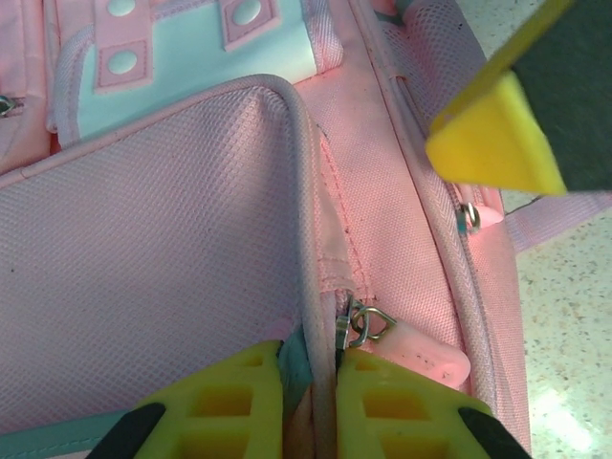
Of point (x=94, y=132) and point (x=81, y=377), nearest the camera position is point (x=81, y=377).
When point (x=123, y=235) and point (x=489, y=389) are compared by camera distance, the farther is point (x=123, y=235).
The depth of point (x=172, y=67) is 15.5 centimetres.
Point (x=94, y=132) and point (x=123, y=235) are 5.5 centimetres apart.
